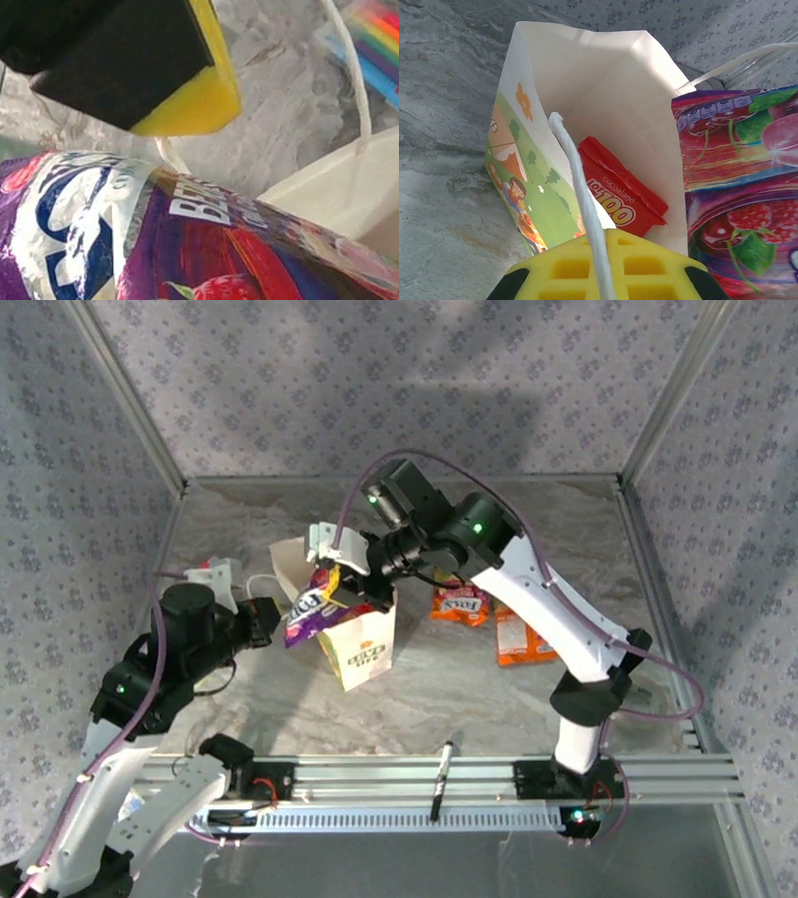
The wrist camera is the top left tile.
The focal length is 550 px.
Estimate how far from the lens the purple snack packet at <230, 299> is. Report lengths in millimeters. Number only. 73
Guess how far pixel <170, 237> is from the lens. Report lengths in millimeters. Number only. 83
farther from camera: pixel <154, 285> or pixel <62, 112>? pixel <62, 112>
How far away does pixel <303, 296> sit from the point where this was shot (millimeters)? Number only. 77
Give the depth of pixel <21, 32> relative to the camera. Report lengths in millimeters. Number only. 163
